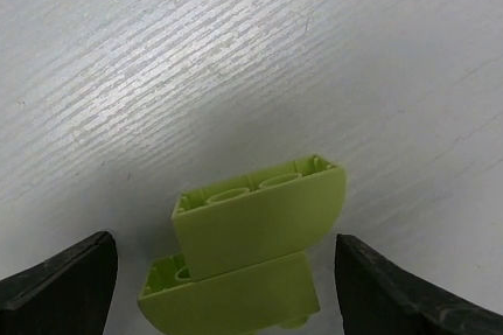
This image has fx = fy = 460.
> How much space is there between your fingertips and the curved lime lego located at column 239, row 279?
Around 28 mm
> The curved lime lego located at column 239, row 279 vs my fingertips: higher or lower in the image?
Lower
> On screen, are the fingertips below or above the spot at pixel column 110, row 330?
Above
